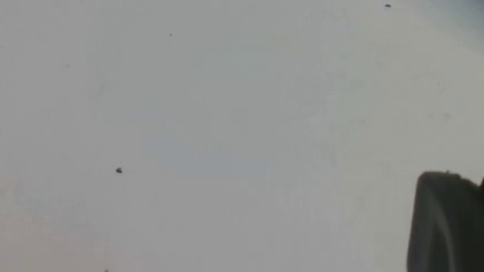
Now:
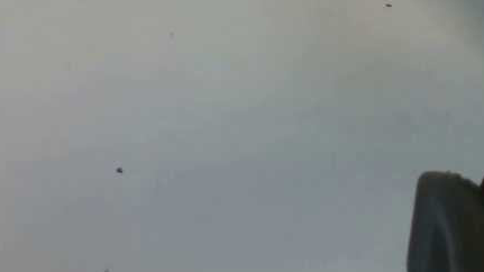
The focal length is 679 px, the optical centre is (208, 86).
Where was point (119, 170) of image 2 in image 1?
[118, 170]
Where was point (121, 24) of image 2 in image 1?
[120, 24]
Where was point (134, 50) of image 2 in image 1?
[133, 50]
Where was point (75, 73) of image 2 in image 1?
[74, 73]
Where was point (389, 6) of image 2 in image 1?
[388, 6]
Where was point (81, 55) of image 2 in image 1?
[80, 55]
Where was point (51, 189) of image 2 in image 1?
[50, 189]
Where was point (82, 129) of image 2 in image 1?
[81, 129]
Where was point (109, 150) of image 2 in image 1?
[108, 150]
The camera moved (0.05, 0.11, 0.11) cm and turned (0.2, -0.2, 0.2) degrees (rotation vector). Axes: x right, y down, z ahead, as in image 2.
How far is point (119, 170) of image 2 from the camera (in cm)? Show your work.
Match in image 1: (118, 170)
Lens distortion: small
With the camera's turn undone = (118, 170) rotated by (-0.2, 0.2, -0.2) degrees = (121, 173)
Shift in y = 173 - 170 = 3 px, too small to triangulate
Depth by eye ≈ 24.1 cm
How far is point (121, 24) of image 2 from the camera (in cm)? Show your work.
Match in image 1: (120, 24)
Lens distortion: small
With the camera's turn undone = (120, 24) rotated by (-0.2, 0.2, -0.2) degrees = (122, 27)
Shift in y = 27 - 24 = 3 px, too small to triangulate
Depth by eye ≈ 28.0 cm
